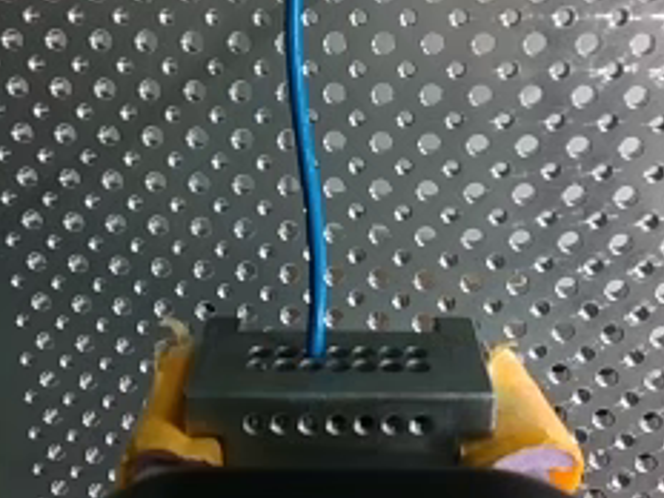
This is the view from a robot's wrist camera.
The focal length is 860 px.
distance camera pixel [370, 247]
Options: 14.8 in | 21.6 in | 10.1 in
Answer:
14.8 in
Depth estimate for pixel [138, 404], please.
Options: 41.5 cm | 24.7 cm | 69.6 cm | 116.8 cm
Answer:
41.5 cm
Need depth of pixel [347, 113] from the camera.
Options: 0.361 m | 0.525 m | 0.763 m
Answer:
0.361 m
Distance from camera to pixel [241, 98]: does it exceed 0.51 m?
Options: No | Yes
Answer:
No
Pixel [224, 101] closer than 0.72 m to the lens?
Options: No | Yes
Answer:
Yes
